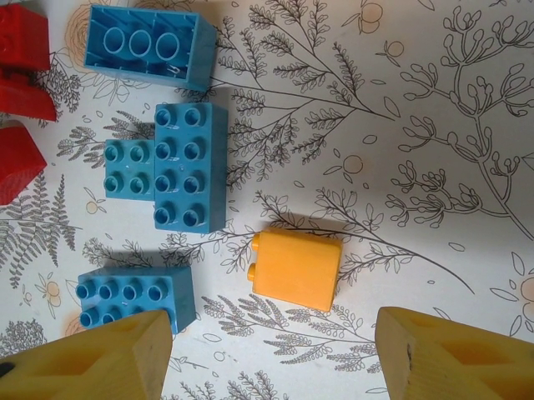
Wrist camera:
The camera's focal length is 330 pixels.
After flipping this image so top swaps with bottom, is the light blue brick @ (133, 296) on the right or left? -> left
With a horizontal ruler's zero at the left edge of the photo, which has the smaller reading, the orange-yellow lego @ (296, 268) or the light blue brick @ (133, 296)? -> the light blue brick
